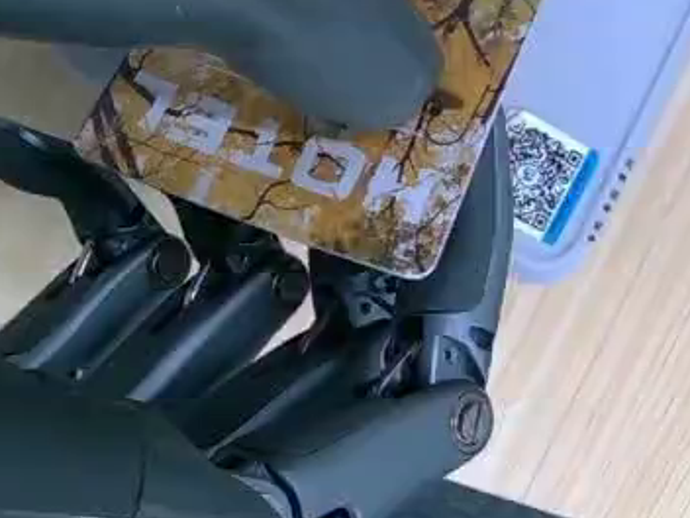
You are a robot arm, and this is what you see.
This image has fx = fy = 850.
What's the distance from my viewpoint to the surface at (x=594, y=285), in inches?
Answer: Approx. 9.0 inches.
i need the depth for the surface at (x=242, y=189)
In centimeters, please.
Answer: Approx. 13.1 centimeters.
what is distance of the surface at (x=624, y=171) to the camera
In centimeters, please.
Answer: Approx. 19.3 centimeters.
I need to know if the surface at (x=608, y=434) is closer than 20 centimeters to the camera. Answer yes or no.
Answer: No.
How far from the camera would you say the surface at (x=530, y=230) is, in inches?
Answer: Approx. 7.5 inches.
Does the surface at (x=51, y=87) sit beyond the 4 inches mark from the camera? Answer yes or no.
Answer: Yes.
